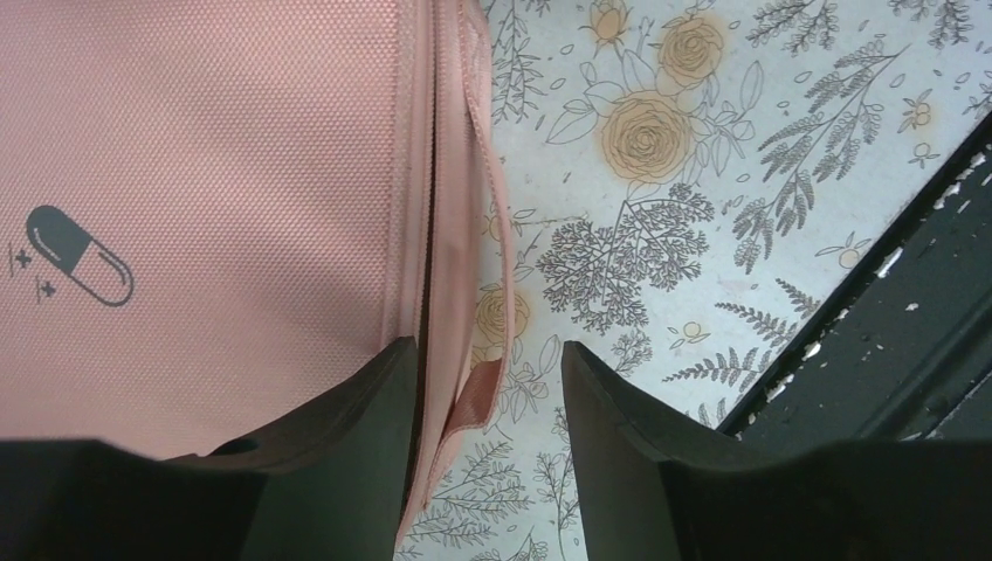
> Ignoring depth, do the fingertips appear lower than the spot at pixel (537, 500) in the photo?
No
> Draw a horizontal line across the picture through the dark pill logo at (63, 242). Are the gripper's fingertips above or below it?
Below
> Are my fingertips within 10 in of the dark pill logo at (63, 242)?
Yes
